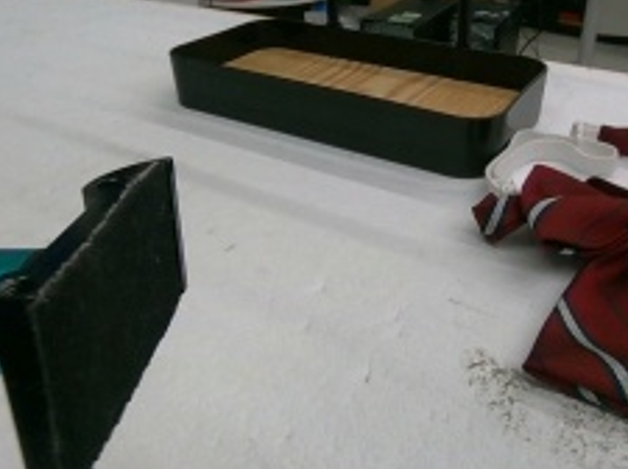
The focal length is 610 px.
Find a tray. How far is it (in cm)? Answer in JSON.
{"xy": [475, 93], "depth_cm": 34.0}
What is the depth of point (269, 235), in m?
0.233
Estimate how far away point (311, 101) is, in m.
0.297
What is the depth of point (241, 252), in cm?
22.4
